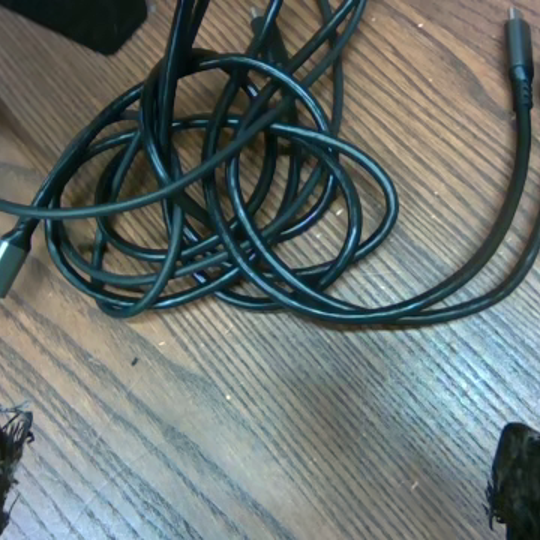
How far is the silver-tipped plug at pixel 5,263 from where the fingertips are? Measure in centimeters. Approximately 13.8 cm
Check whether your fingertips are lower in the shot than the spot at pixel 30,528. No
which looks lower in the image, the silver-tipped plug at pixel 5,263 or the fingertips The fingertips
